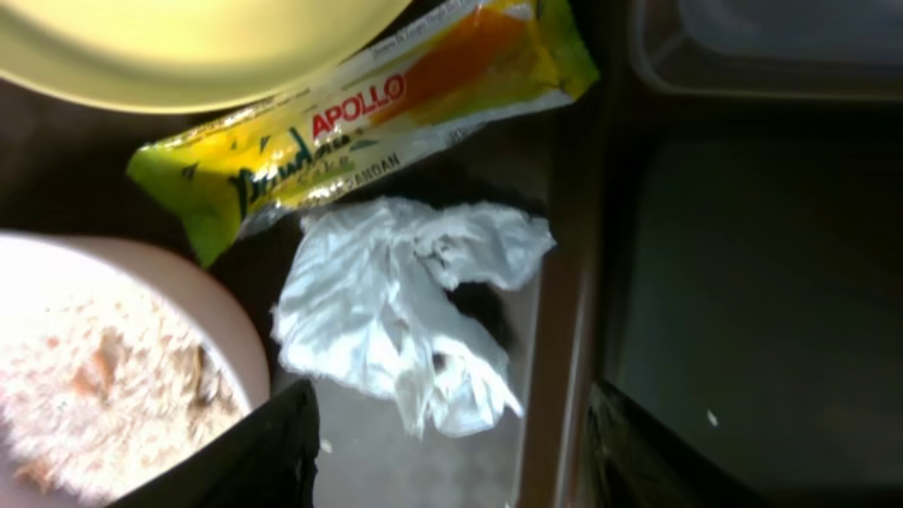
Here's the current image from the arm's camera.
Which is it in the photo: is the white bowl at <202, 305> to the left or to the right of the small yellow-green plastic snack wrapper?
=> left
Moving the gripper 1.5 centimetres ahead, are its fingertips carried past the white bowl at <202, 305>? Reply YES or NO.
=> NO
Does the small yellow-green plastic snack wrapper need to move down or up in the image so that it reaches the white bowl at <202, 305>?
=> down
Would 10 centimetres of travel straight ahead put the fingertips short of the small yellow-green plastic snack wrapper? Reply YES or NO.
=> NO
